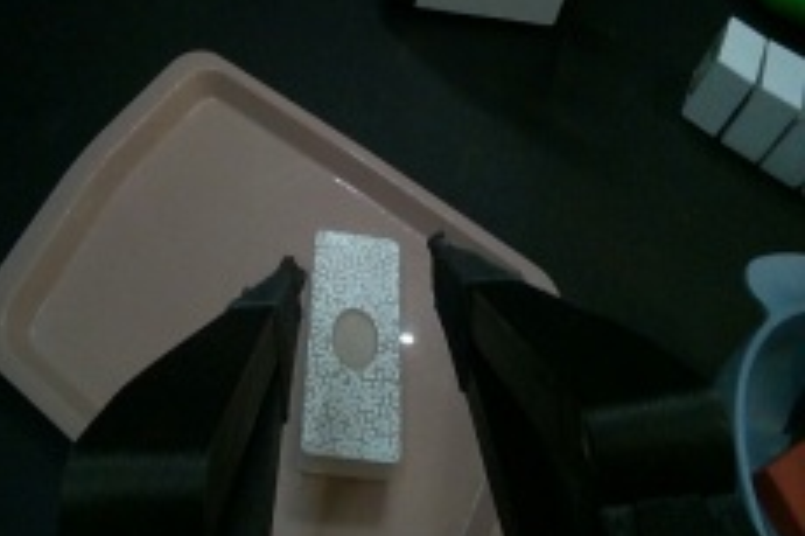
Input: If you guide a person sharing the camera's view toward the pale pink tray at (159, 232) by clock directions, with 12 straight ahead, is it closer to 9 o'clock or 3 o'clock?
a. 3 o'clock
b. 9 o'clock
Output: b. 9 o'clock
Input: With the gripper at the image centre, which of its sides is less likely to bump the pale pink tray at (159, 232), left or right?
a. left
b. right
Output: b. right
